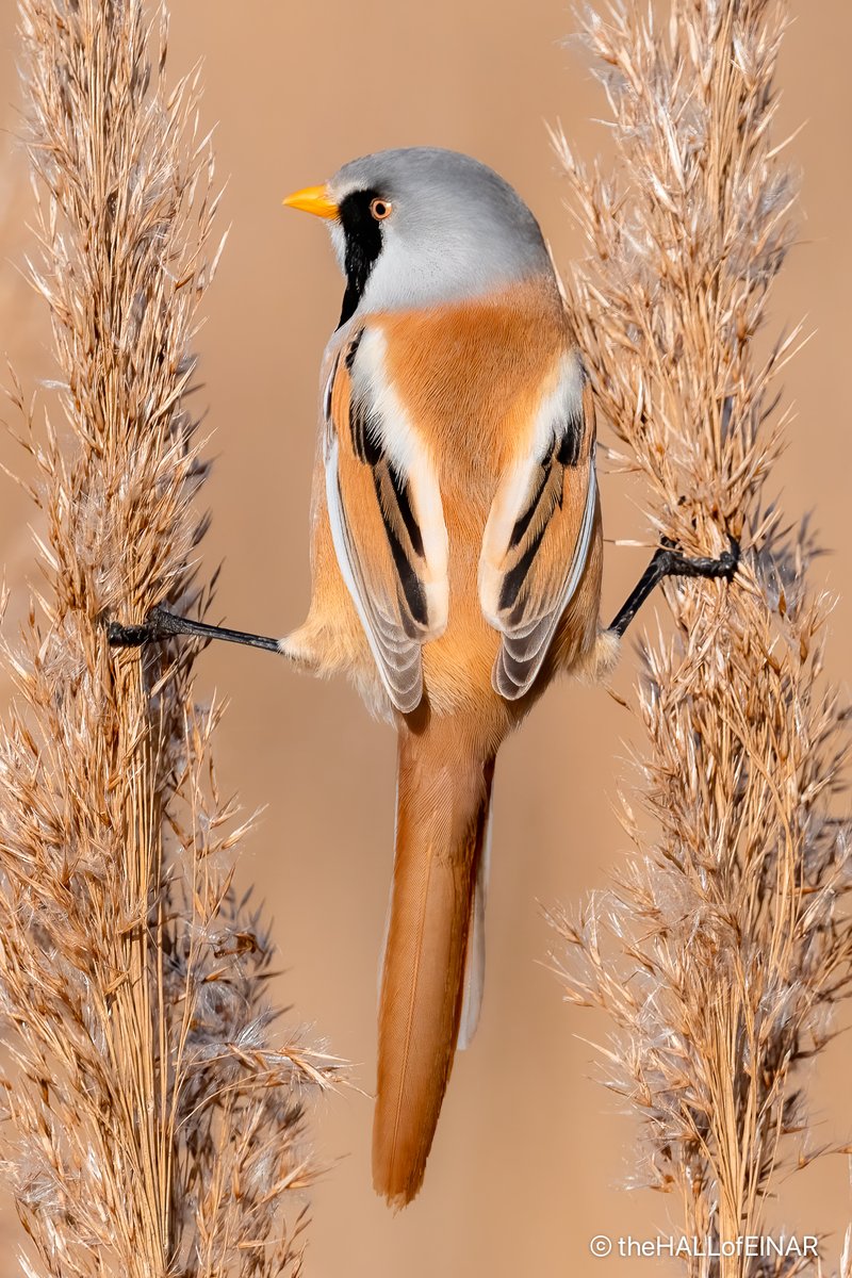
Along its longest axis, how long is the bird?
about 145 mm
